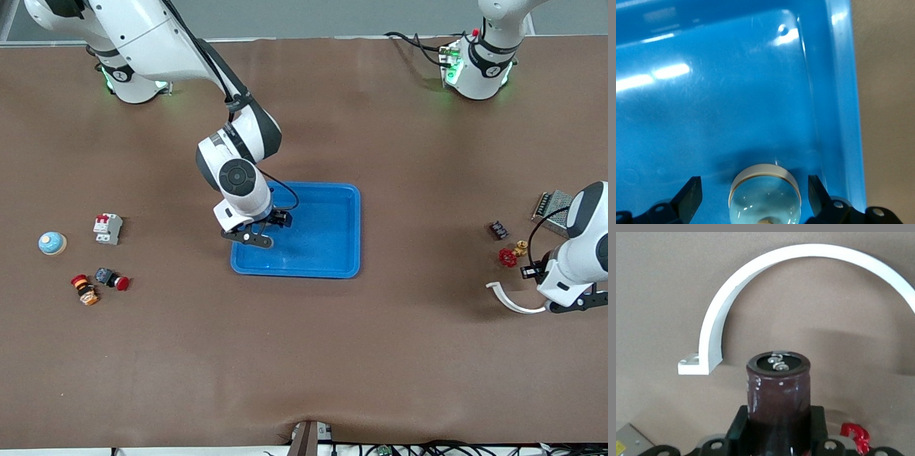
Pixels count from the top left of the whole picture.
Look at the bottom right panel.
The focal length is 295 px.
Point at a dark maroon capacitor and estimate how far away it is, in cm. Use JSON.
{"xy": [777, 387], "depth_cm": 12.7}
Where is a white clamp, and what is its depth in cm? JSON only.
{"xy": [819, 250], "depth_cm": 17.6}
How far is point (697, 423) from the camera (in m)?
0.257
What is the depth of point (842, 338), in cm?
20.8
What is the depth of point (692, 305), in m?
0.226
